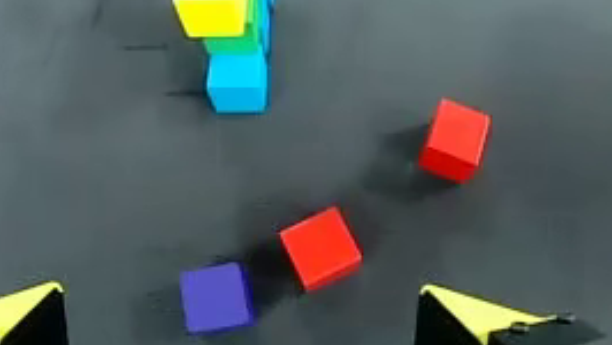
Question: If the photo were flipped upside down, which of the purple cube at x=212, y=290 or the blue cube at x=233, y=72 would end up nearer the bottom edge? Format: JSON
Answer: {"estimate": "the blue cube"}

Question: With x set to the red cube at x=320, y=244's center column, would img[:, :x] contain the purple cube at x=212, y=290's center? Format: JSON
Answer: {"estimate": "yes"}

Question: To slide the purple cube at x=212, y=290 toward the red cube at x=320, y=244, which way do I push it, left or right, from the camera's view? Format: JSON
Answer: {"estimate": "right"}

